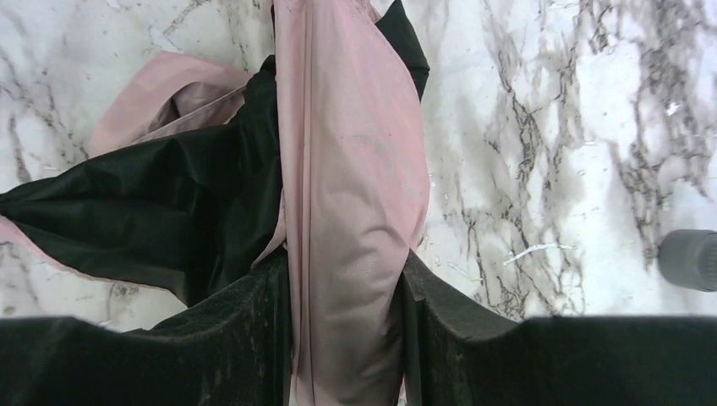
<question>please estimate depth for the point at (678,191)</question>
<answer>20.6cm.</answer>
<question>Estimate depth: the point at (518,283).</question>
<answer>18.7cm.</answer>
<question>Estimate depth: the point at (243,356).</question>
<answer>6.9cm.</answer>
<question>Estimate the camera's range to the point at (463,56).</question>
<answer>18.2cm.</answer>
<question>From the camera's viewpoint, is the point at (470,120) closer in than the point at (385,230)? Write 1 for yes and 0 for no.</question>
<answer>0</answer>
